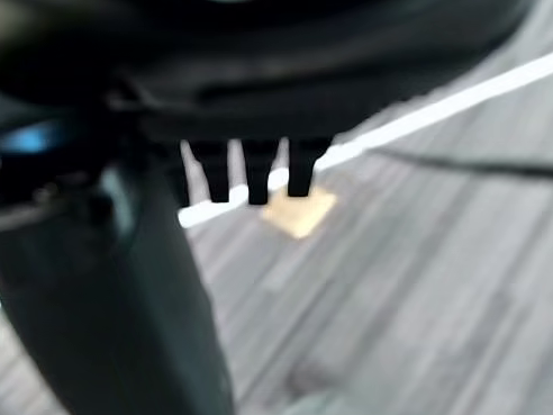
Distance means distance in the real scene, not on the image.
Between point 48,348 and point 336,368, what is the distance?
0.573 m

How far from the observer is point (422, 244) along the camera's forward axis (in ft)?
2.082

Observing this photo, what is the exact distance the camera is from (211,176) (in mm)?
114

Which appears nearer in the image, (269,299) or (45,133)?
(45,133)

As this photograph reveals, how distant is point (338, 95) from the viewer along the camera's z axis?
0.201 ft

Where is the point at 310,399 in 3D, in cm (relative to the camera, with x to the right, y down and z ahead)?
(5.4, 31.1, 55.7)

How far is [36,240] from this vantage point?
0.056m

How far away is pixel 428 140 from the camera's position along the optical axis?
725 millimetres

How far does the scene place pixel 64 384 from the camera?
0.251ft

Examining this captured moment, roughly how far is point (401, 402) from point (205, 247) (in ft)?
1.454

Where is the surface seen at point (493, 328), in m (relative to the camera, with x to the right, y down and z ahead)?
(0.335, 0.188, 0.553)

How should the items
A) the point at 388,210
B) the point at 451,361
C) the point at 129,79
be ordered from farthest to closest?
the point at 388,210, the point at 451,361, the point at 129,79

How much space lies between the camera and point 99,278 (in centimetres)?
6.6

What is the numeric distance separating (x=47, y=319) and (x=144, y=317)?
0.76 inches

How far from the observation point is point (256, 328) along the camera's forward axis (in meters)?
0.625

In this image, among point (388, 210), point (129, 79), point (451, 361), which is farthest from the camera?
point (388, 210)

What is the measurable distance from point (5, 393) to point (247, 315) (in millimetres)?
536

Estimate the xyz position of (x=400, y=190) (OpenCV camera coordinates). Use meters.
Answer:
(0.242, -0.033, 0.688)

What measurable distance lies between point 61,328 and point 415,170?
71.5 cm

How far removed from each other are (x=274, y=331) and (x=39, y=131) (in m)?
0.608

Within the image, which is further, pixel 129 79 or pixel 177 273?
pixel 177 273

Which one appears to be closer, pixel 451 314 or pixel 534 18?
pixel 451 314

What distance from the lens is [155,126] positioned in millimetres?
65
